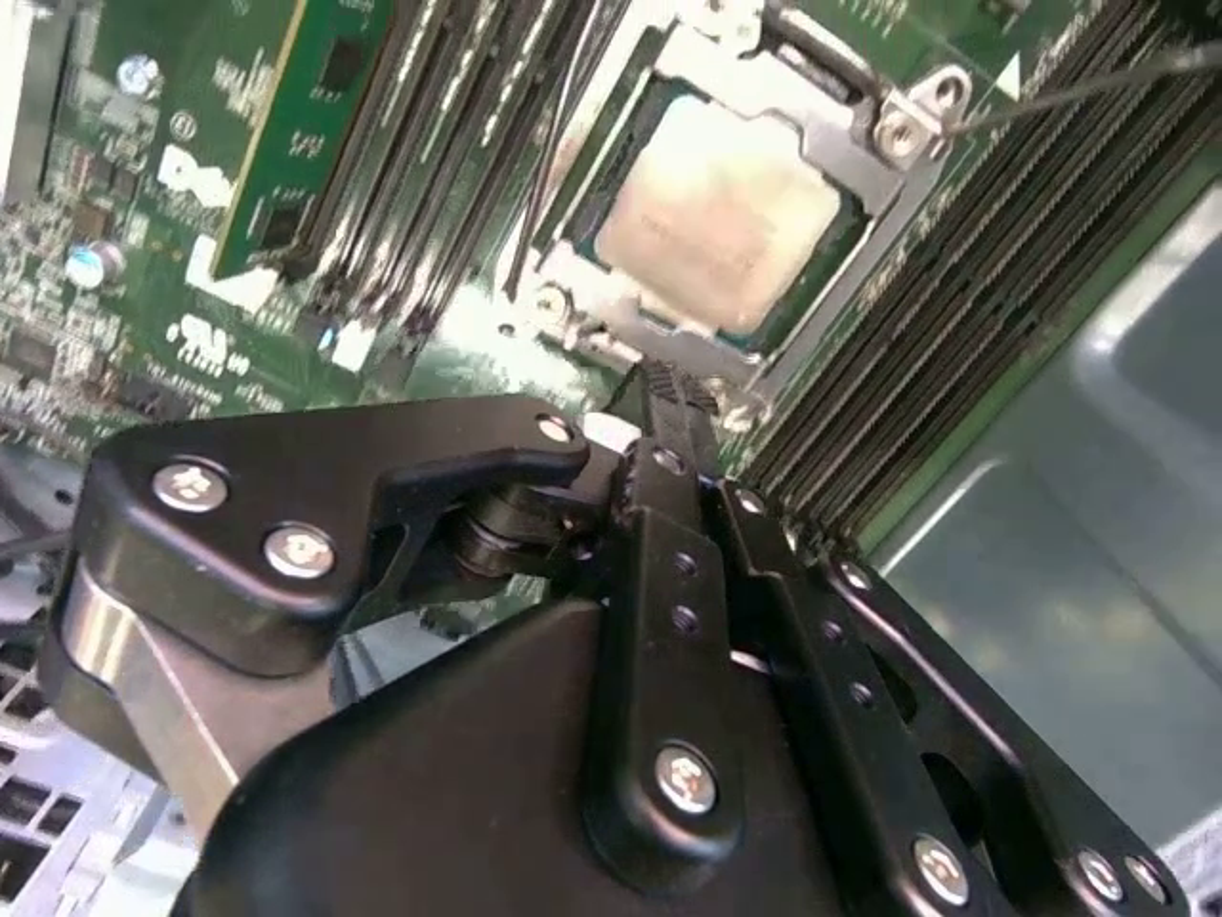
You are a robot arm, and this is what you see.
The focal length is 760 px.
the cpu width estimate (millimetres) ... 43
